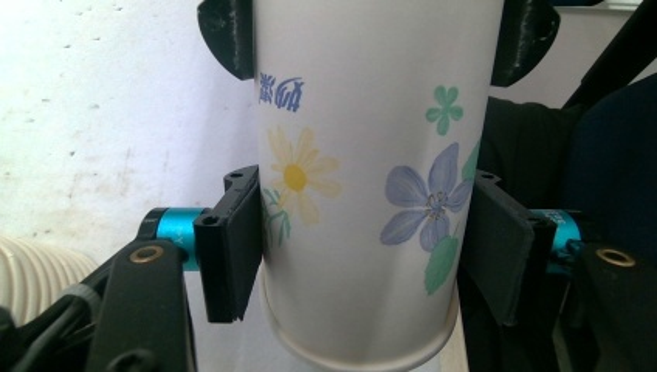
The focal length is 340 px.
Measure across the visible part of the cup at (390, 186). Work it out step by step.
Real span ≈ 4.9 cm
Endpoints: (261, 186), (471, 186)
Span in the image = 471 - 261 = 210 px
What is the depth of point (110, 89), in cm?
20.9
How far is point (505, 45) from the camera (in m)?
0.07
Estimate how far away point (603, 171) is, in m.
0.25
